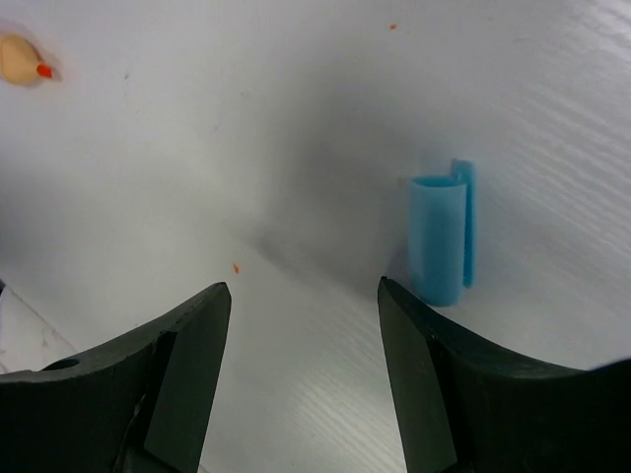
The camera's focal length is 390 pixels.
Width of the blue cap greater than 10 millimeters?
yes
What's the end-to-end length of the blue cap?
I'd guess 45 millimeters.
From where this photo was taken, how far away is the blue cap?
Its depth is about 126 millimeters.
